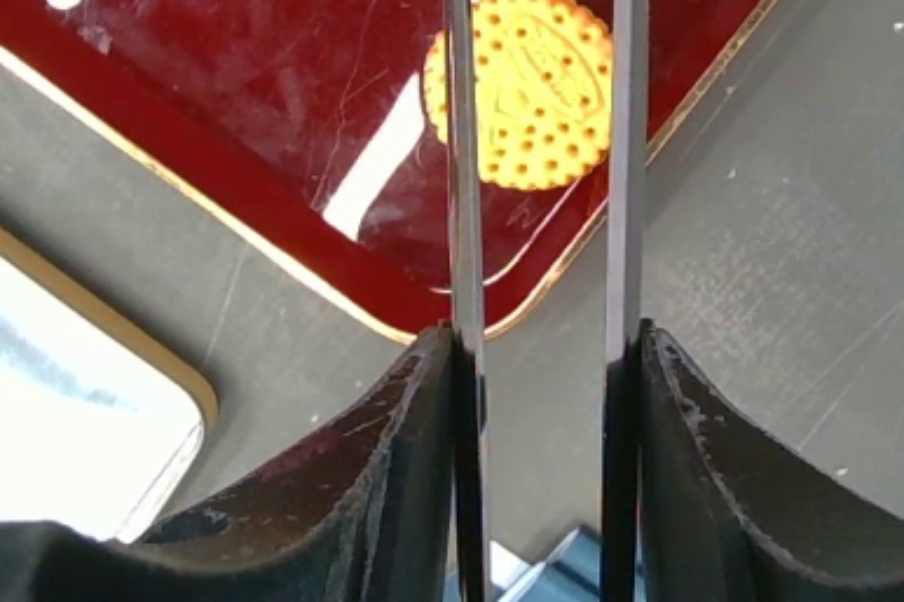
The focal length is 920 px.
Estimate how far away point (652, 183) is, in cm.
23.3
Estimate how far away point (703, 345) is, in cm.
24.2
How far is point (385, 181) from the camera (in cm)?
23.3
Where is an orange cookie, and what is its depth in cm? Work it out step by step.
Location: (539, 45)
Endpoints: (476, 90), (610, 90)
Span in the image = 610 - 476 = 134 px
True span: about 3.1 cm
Distance = focal length * true span / span in the image = 920 * 3.1 / 134 = 21.3 cm
